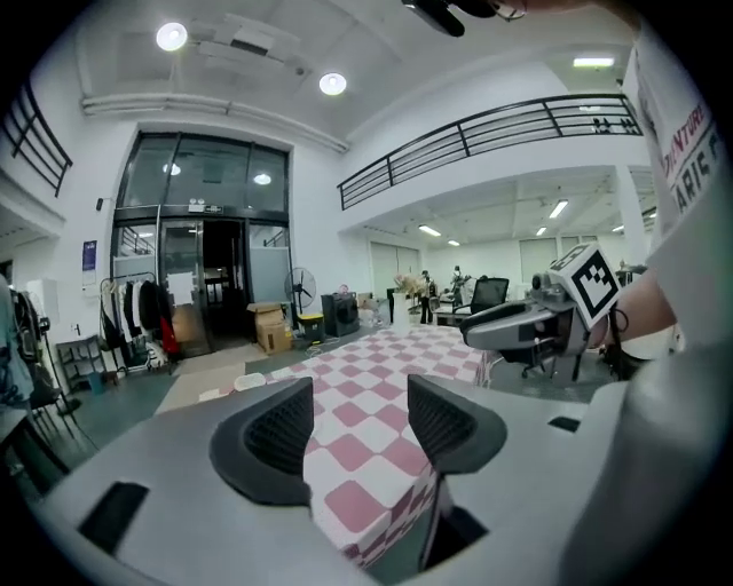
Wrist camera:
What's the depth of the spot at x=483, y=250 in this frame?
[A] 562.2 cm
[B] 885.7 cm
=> [A]
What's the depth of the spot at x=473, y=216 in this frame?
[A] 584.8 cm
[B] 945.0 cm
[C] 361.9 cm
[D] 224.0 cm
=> [C]
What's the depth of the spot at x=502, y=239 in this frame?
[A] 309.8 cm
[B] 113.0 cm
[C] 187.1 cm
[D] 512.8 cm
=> [D]
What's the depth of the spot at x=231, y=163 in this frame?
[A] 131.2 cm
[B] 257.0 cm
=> [B]
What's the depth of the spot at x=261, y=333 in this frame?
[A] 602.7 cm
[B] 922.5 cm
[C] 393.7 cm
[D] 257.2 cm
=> [D]
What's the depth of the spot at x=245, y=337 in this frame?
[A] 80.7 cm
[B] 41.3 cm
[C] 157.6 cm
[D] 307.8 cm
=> [D]
